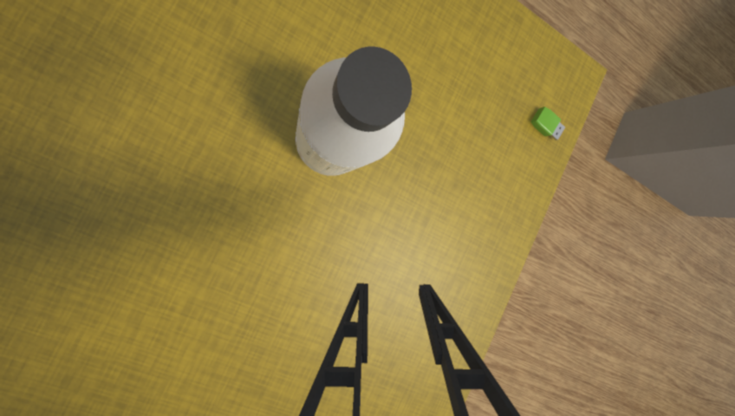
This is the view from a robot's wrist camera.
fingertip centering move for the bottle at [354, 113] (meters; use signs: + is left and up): [+0.02, +0.07]
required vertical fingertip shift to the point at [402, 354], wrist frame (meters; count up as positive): -0.12
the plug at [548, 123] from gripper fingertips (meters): 0.23
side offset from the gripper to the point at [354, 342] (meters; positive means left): +0.02
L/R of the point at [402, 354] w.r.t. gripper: right
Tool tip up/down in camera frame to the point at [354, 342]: down
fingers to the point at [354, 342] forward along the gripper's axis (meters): 0.08
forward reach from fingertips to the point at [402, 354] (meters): 0.09
